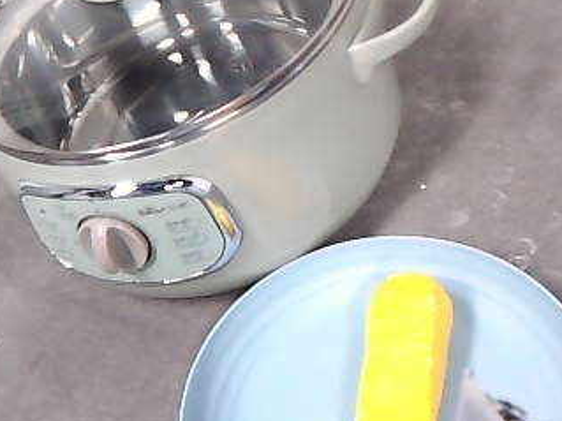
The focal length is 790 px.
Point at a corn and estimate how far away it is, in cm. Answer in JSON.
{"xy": [409, 307], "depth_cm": 38.5}
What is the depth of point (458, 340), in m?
0.406
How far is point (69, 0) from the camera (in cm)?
49.7
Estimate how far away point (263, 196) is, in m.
0.403
